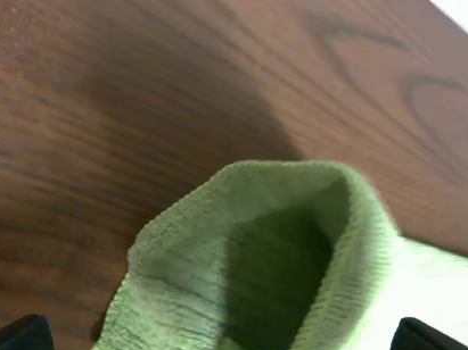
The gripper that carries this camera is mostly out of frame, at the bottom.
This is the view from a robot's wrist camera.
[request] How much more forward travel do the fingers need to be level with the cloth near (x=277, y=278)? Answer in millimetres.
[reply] 81 millimetres.
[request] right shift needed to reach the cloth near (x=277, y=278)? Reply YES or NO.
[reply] YES.
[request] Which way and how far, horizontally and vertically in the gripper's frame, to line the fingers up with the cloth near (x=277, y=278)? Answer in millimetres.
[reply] 31 millimetres right and 44 millimetres down.
